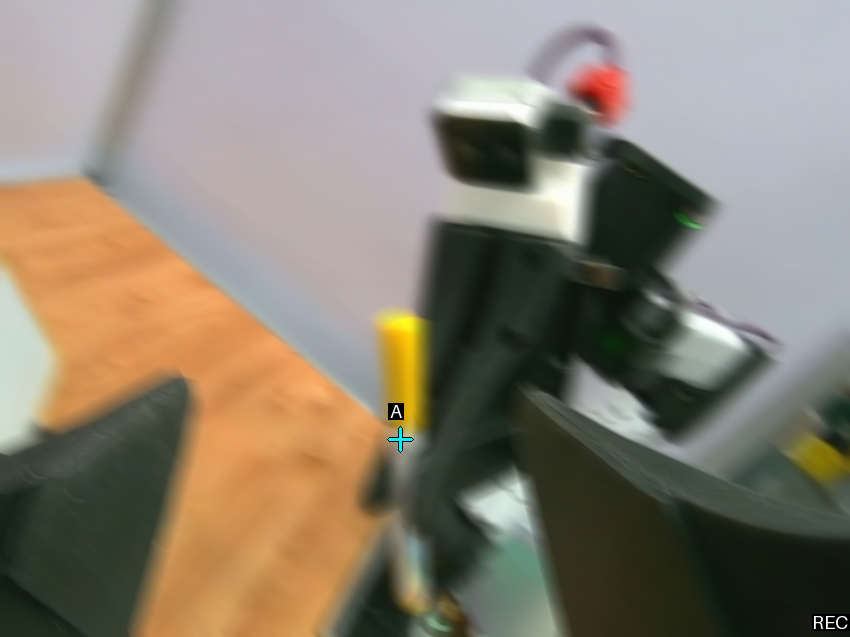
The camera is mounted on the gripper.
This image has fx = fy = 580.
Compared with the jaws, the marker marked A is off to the right.
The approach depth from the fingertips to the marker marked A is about 1.4 cm.
